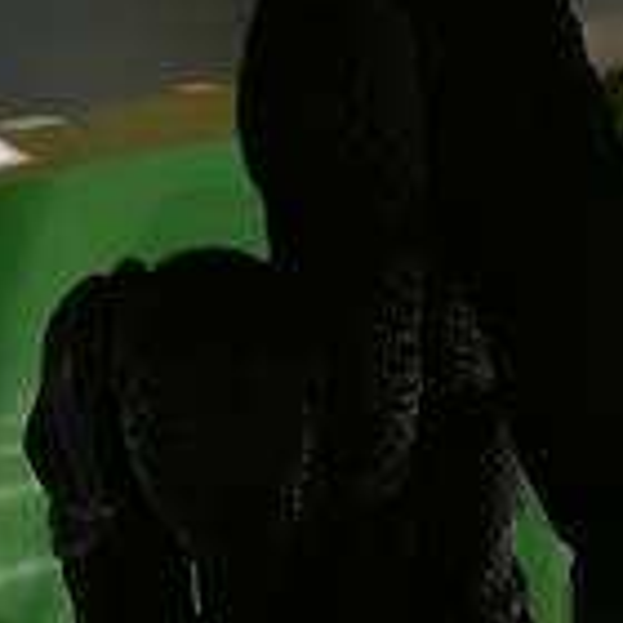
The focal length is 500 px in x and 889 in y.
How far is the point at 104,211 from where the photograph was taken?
1.278 meters

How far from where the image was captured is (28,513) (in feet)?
4.212

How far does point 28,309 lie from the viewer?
126.8 cm

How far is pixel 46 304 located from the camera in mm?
1273

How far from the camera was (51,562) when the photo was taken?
1.293 metres

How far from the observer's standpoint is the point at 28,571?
1287mm

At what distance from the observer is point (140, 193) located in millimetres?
1284
